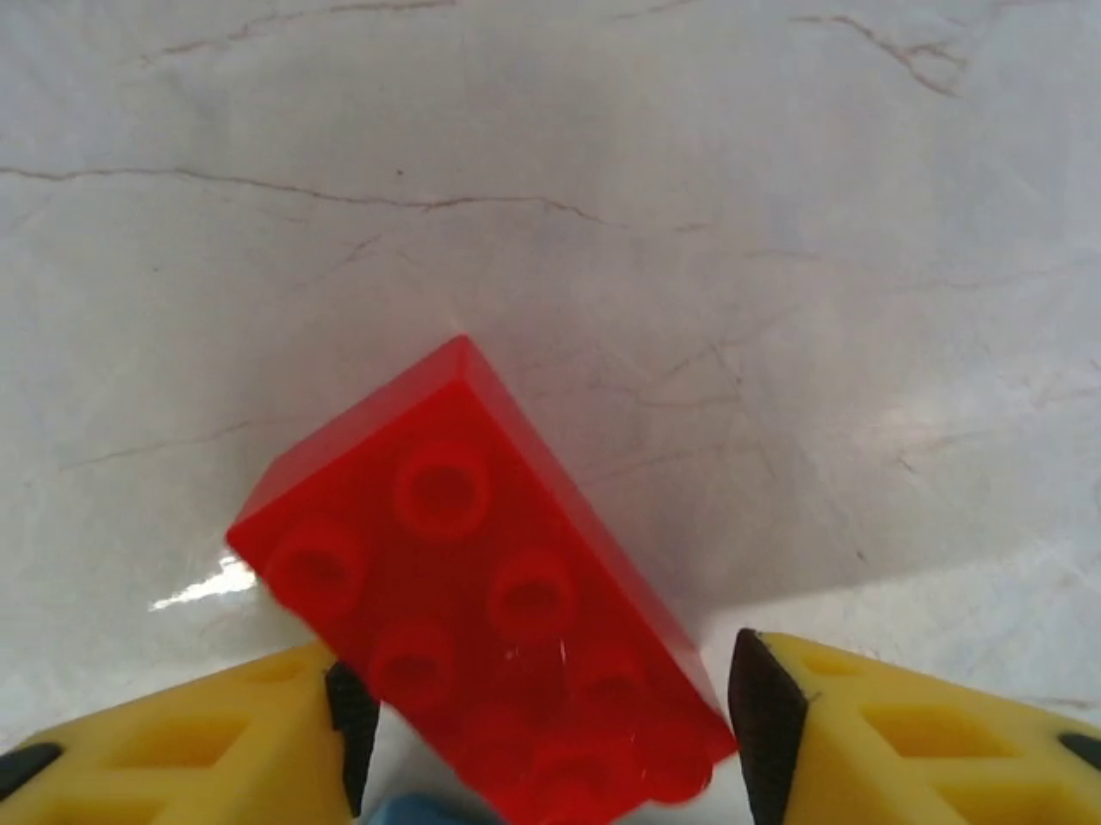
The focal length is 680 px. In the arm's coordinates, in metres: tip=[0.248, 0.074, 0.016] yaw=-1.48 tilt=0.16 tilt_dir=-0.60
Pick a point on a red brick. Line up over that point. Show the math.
Red brick: at (473, 585)
Spot straight below the gripper: (553, 669)
Gap right in the image ≈ -0.010 m
Gap up in the image ≈ 0.022 m
Image right, in the arm's axes = (cos(yaw), sin(yaw)) = (cos(-1.48), sin(-1.48)) = (0.091, -0.996)
Image up, in the arm's axes = (-sin(yaw), cos(yaw)) = (0.996, 0.091)
Move = gap right * image right + gap up * image up = -0.010 * (0.091, -0.996) + 0.022 * (0.996, 0.091) = (0.021, 0.012) m
Goal = tip + move = (0.248, 0.074) + (0.021, 0.012) = (0.269, 0.086) m
Length of the move = sqrt(0.021^2 + 0.012^2) = 0.024 m
Already lined up (within 0.02 m)? 0.024 >= 0.02, so no
